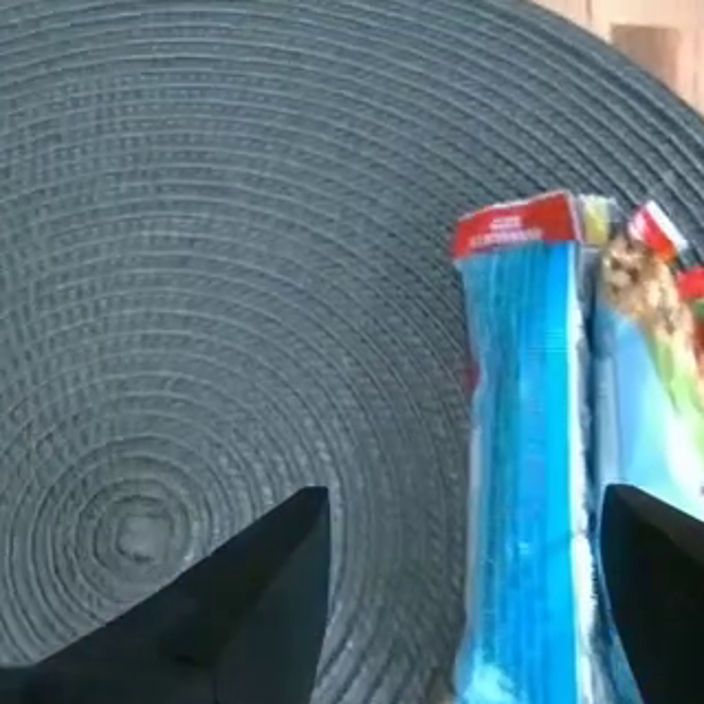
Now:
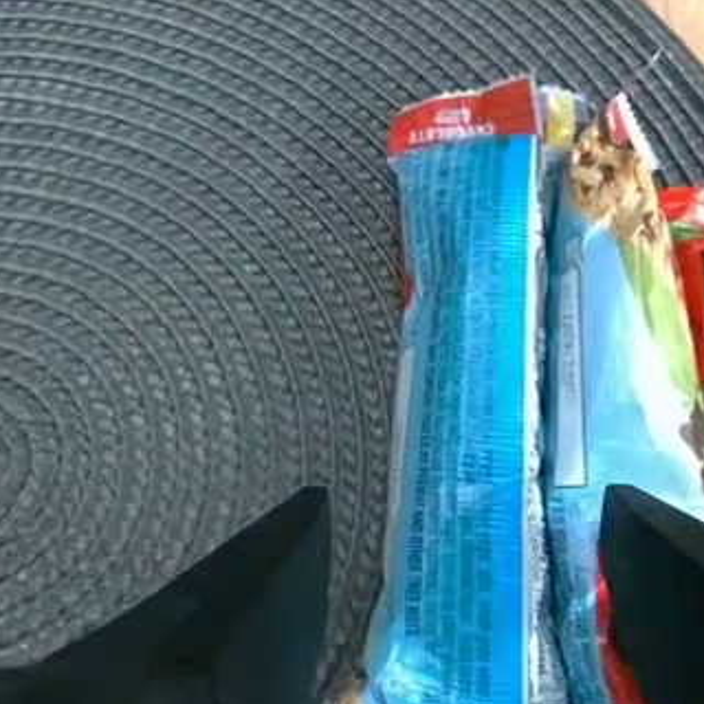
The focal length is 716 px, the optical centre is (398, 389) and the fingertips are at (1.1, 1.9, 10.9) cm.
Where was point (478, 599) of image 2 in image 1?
[539, 630]
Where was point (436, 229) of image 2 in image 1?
[495, 325]
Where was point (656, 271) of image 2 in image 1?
[677, 358]
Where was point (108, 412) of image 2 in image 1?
[244, 485]
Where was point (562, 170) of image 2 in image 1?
[596, 271]
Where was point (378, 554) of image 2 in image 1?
[462, 594]
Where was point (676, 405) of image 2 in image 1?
[698, 469]
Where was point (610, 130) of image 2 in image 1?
[634, 240]
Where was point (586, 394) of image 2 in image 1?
[622, 462]
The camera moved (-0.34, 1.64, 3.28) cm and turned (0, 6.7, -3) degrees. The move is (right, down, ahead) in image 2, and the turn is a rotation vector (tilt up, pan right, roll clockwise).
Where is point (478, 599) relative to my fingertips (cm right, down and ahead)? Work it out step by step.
Same point in image 1: (539, 630)
Lens distortion: small
Without the rotation = (539, 630) rotated by (0, -6.7, 3) degrees = (441, 631)
Parallax in x = 441 − 478 = -37 px
Pixels from centre = 441 − 398 = 43 px
Depth = (focal length × move right − pixels from centre × move ahead) ÷ parallax = (716 × (-0.34) − 43 × 3.28) ÷ (-37) = (-243.44 − 141.04) ÷ (-37) = -384.48 ÷ (-37) = 10.4 cm
Right of the camera = (x − centre x) × depth ÷ focal length = (478 − 398) × 10.4 ÷ 716 = 1.2 cm
Down from the camera = (y − centre y) × depth ÷ focal length = (599 − 389) × 10.4 ÷ 716 = 3.1 cm
From the fingertips = (right, down, depth) − fingertips = (1.2, 3.1, 10.4) − (1.1, 1.9, 10.9) = (0.1, 1.2, -0.5) cm
If I closed now, would that point be between the fingertips? yes
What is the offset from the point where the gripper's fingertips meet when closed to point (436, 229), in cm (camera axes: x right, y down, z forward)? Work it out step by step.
Same point in image 1: (495, 325)
Lens distortion: small
Without the rotation = (495, 325) rotated by (0, -6.7, 3) degrees = (414, 329)
Parallax in y = 329 − 229 = 100 px
Pixels from centre = 329 − 389 = -60 px
Depth = (focal length × move down − pixels from centre × move ahead) ÷ parallax = (716 × 1.64 − (-60) × 3.28) ÷ 100 = (1174.24 − (-196.8)) ÷ 100 = 1371.04 ÷ 100 = 13.7 cm
Right of the camera = (x − centre x) × depth ÷ focal length = (436 − 398) × 13.7 ÷ 716 = 0.7 cm
Down from the camera = (y − centre y) × depth ÷ focal length = (229 − 389) × 13.7 ÷ 716 = -3.1 cm
From the fingertips = (right, down, depth) − fingertips = (0.7, -3.1, 13.7) − (1.1, 1.9, 10.9) = (-0.4, -5.0, 2.8) cm
If I closed now, would that point be between the fingertips? no
